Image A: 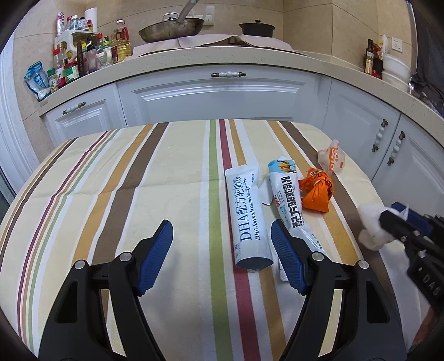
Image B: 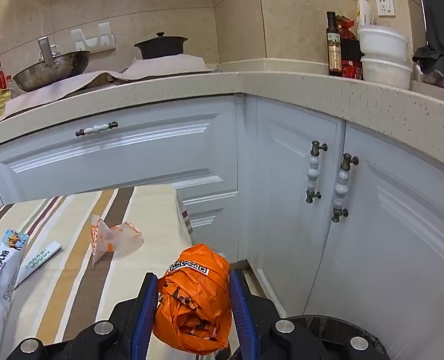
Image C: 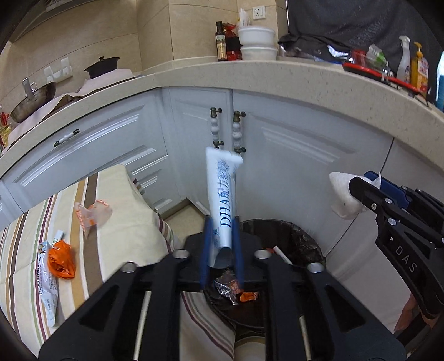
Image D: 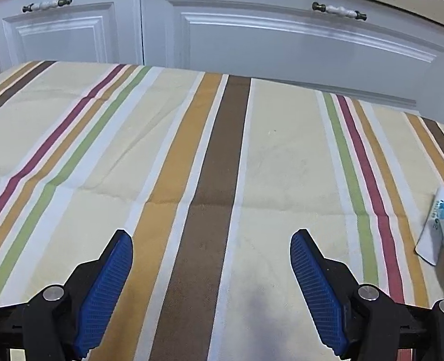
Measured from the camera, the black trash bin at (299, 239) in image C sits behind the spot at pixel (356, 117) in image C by 19.6 cm.
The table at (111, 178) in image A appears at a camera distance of 22.5 cm.
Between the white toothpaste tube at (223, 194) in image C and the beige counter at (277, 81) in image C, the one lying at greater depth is the beige counter.
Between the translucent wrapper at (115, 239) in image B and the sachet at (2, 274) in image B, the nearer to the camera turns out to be the sachet.
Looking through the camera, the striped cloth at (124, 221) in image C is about 21.4 cm away.
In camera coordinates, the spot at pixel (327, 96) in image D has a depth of 35.6 cm.
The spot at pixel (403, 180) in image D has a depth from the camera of 24.8 cm.
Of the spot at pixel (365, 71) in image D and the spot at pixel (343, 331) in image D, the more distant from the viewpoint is the spot at pixel (365, 71) in image D.
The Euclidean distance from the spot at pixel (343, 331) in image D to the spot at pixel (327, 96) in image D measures 34.1 cm.
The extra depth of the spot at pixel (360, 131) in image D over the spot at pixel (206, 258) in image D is 12.2 cm.
